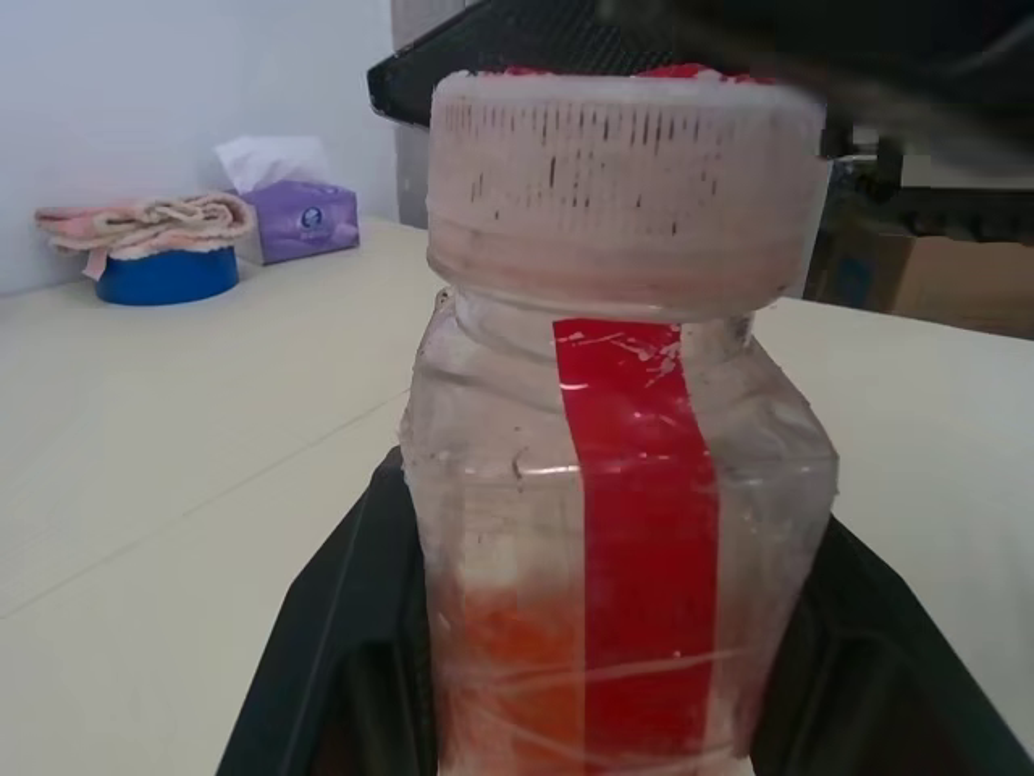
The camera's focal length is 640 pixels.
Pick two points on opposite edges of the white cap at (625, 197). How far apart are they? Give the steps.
Real size ≈ 3.8 cm
Edges: (428, 197), (815, 197)
Apparent size = 815 - 428 = 387 px
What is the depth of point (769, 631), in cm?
6.2
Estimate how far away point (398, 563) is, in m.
0.06
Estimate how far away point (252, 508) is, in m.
0.30
